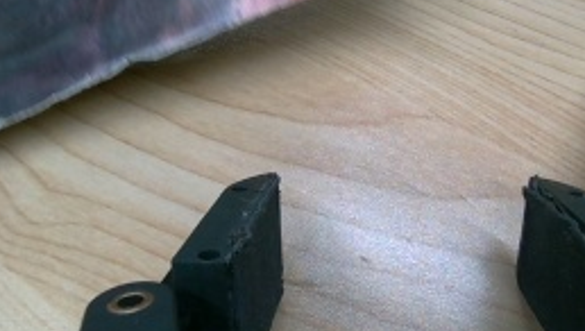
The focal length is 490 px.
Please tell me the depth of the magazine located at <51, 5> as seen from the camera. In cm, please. 12 cm
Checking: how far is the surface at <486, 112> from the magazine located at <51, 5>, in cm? 11 cm
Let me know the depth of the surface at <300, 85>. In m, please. 0.14 m
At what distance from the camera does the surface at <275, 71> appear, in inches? 6 in
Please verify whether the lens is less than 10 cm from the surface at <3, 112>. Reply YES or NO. NO
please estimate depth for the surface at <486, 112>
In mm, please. 126 mm
